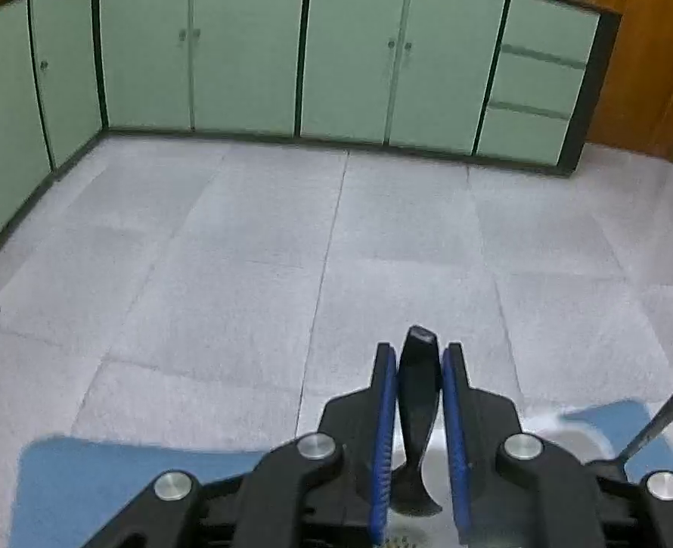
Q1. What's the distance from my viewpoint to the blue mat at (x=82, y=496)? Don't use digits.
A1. Thirty centimetres.

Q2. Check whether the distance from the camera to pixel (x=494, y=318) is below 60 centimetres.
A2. No.

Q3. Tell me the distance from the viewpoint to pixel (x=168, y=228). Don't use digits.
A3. One hundred forty-two centimetres.

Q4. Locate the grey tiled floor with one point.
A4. (x=339, y=249)

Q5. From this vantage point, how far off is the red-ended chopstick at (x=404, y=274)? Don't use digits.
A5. Not in frame.

